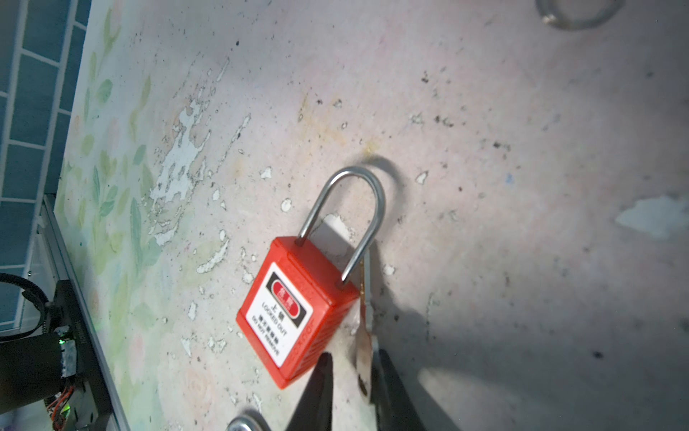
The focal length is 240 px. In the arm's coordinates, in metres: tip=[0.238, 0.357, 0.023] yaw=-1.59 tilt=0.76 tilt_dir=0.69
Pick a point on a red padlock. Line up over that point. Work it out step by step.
Red padlock: at (300, 300)
Going straight down, the gripper lands at: (353, 360)
Error right in the image ≈ -0.014 m
Error up in the image ≈ 0.024 m
Image right, in the arm's axes = (cos(yaw), sin(yaw)) = (cos(-1.59), sin(-1.59)) = (-0.019, -1.000)
Image up, in the arm's axes = (-sin(yaw), cos(yaw)) = (1.000, -0.019)
Move = error right × image right + error up × image up = -0.014 × (-0.019, -1.000) + 0.024 × (1.000, -0.019) = (0.024, 0.014) m
New position = tip + move = (0.238, 0.357) + (0.024, 0.014) = (0.262, 0.371) m
Length of the move = √(0.024² + 0.014²) = 0.028 m
Already lined up (within 0.02 m)? 0.028 ≥ 0.02, so no
